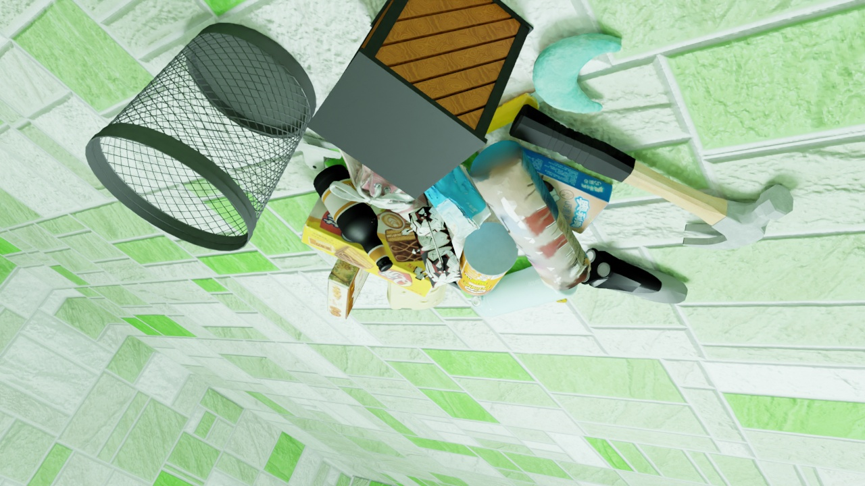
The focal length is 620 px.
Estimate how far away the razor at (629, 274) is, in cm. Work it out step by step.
Edges: (590, 267), (687, 291)
Real size parallel to the image plane ≈ 14.9 cm
Size in the image = sqrt((687 - 590)^2 + (291 - 267)^2) = 100 px
Distance = focal length * real size / size in the image = 620 * 14.9 / 100 = 92.4 cm
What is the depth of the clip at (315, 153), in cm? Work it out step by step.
Edges: (305, 136), (335, 158)
Real size parallel to the image plane ≈ 5.9 cm
Size in the image = sqrt((335 - 305)^2 + (158 - 136)^2) = 37 px
Distance = focal length * real size / size in the image = 620 * 5.9 / 37 = 98.9 cm
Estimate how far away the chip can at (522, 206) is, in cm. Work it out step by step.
Edges: (485, 148), (575, 286)
Real size parallel to the image plane ≈ 21.5 cm
Size in the image = sqrt((575 - 485)^2 + (286 - 148)^2) = 165 px
Distance = focal length * real size / size in the image = 620 * 21.5 / 165 = 80.8 cm
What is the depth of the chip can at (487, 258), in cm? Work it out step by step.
Edges: (507, 232), (458, 287)
Real size parallel to the image plane ≈ 11.3 cm
Size in the image = sqrt((507 - 458)^2 + (287 - 232)^2) = 74 px
Distance = focal length * real size / size in the image = 620 * 11.3 / 74 = 94.7 cm
